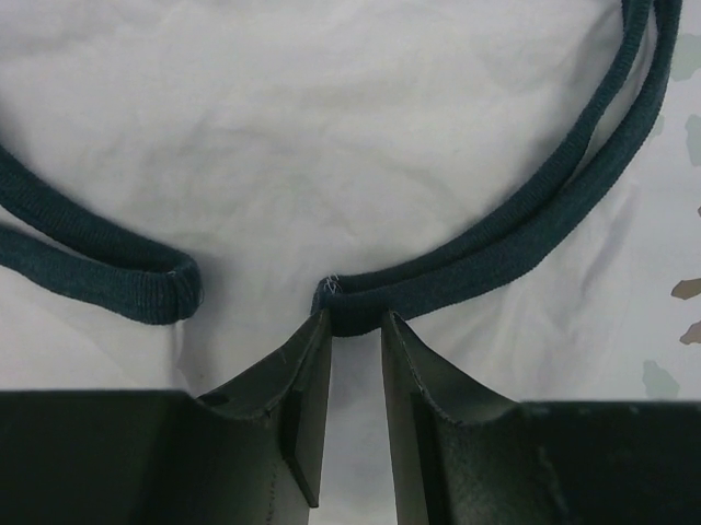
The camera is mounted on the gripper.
Estimate how far the spot at column 213, row 109 lies from the spot at column 459, row 98 in the physical scene.
=> 0.085 m
How far is the spot at column 50, row 143 from where the picture was taken?
=> It's about 0.144 m away.
Which one is more in the foreground, the spot at column 666, row 288 or the spot at column 53, row 31?
=> The spot at column 53, row 31 is in front.
From the viewpoint of this shot, is the spot at column 16, row 175 under 0.3 m away?
=> Yes
Please report the distance between the lens and the spot at column 459, row 98.
=> It's roughly 0.151 m from the lens.
